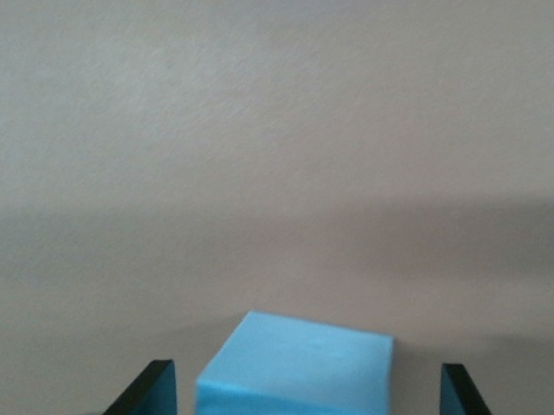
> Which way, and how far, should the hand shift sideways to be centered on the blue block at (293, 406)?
0.4 centimeters to the left
